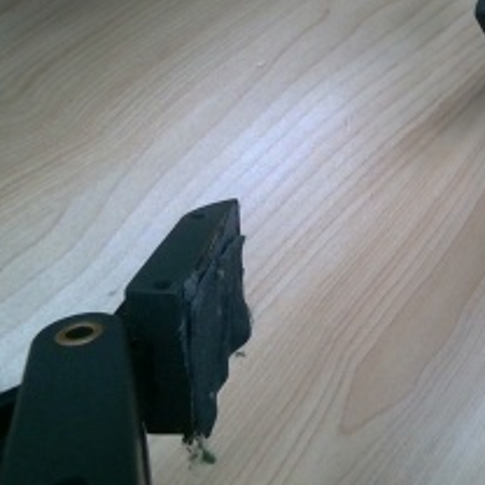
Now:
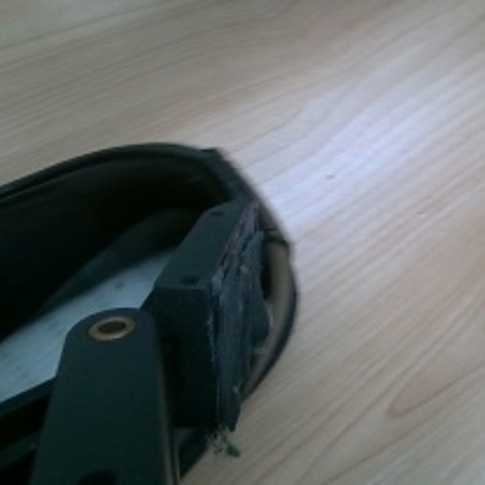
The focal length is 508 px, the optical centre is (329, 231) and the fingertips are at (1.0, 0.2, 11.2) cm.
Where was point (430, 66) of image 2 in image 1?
[226, 121]
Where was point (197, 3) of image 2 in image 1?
out of view
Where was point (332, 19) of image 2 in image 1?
[92, 86]
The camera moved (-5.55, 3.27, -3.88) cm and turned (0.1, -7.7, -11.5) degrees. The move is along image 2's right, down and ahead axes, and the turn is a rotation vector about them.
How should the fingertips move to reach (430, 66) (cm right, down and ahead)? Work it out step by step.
Match in image 1: (226, 121)
Lens distortion: small
With the camera's turn undone = (226, 121) rotated by (-0.1, 7.7, 11.5) degrees = (319, 112)
Disparity in x = 319 − 430 = -111 px
Pixels from centre = 319 − 329 = -10 px
Depth = (focal length × move right − pixels from centre × move ahead) / disparity = (508 × (-5.55) − (-10) × (-3.88)) / (-111) = (-2819.4 − 38.8) / (-111) = -2858.2 / (-111) = 25.7 cm
Right of the camera = (x − centre x) × depth / focal length = (430 − 329) × 25.7 / 508 = 5.1 cm
Down from the camera = (y − centre y) × depth / focal length = (66 − 231) × 25.7 / 508 = -8.3 cm
Offset = (right, down, depth) − fingertips = (5.1, -8.3, 25.7) − (1.0, 0.2, 11.2) = (4.1, -8.5, 14.5) cm
Between the fingers? no
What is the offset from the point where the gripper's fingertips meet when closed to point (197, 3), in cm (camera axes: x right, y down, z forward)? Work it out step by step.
Match in image 1: out of view, so can't triangulate
Estimated depth ≈ 23.9 cm
Right of the camera = (x − centre x) × depth / focal length = (197 − 329) × 23.9 / 508 = -6.2 cm
Down from the camera = (y − centre y) × depth / focal length = (3 − 231) × 23.9 / 508 = -10.7 cm
Offset = (right, down, depth) − fingertips = (-6.2, -10.7, 23.9) − (1.0, 0.2, 11.2) = (-7.2, -10.9, 12.7) cm
Between the fingers? no
